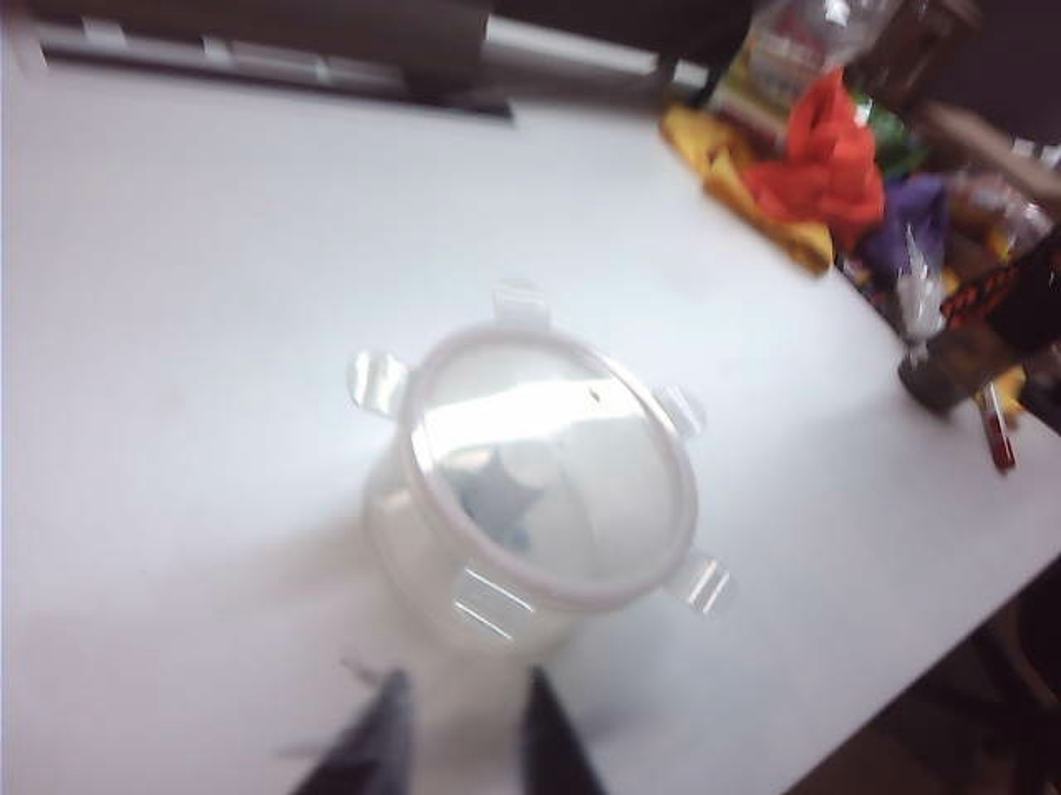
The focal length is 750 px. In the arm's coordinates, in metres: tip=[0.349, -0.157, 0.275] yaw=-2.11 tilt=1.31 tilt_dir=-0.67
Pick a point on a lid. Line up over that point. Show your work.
Lid: at (547, 472)
Going straight down, the gripper lands: below the picture
Error right in the picture ≈ 0.103 m
Error up in the picture ≈ 0.202 m
Picture right, in the arm's axes = (cos(yaw), sin(yaw)) = (cos(-2.11), sin(-2.11)) = (-0.513, -0.858)
Picture up, in the arm's axes = (-sin(yaw), cos(yaw)) = (0.858, -0.513)
Move = error right × picture right + error up × picture up = 0.103 × (-0.513, -0.858) + 0.202 × (0.858, -0.513) = (0.120, -0.192) m
New position = tip + move = (0.349, -0.157) + (0.120, -0.192) = (0.469, -0.349) m
Length of the move = √(0.120² + (-0.192)²) = 0.226 m
Lined up already (within 0.02 m)? 0.226 ≥ 0.02, so no
